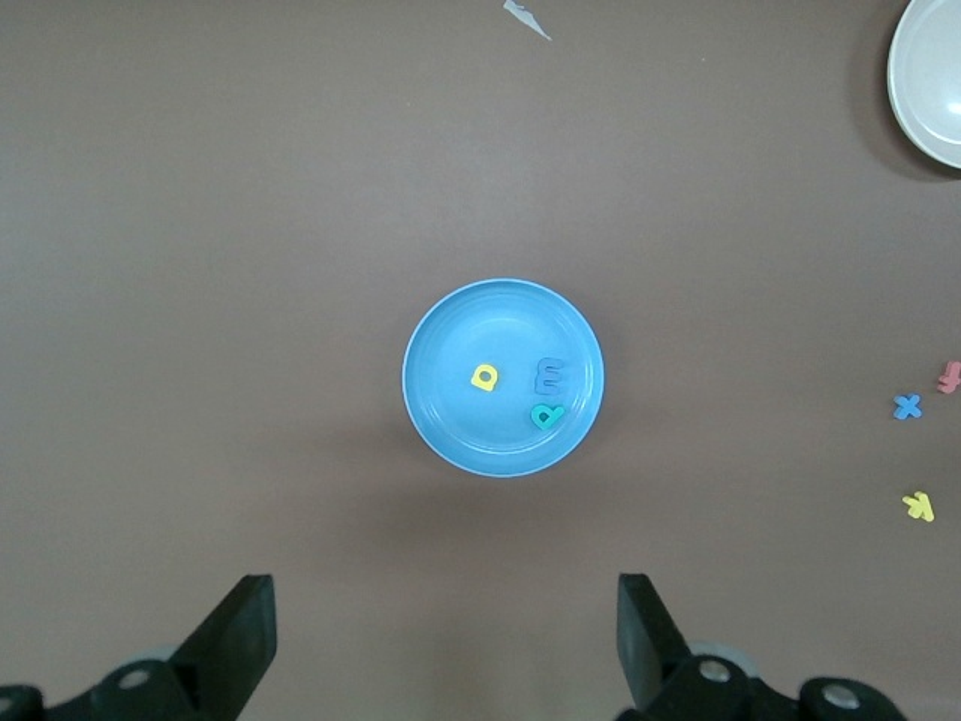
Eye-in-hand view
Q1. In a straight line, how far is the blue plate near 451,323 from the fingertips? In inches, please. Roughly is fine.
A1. 17 in

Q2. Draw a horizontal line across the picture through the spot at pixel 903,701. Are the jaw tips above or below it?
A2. above

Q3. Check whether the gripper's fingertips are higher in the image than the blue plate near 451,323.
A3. no

